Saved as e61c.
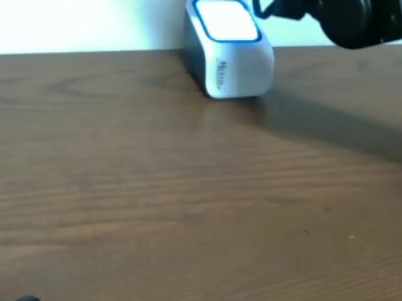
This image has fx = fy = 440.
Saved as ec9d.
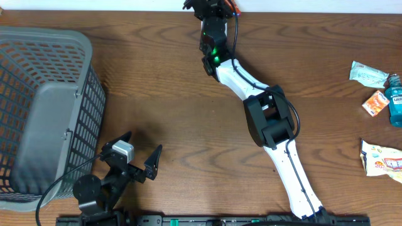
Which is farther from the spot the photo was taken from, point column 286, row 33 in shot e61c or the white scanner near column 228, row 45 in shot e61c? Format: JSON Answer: {"estimate": "point column 286, row 33 in shot e61c"}
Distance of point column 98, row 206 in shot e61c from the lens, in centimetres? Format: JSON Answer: {"estimate_cm": 36.1}
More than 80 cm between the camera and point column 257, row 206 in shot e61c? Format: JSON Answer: {"estimate": false}
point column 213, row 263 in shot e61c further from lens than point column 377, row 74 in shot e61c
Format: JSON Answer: {"estimate": false}
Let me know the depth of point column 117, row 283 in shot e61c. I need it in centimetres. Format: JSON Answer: {"estimate_cm": 29.9}
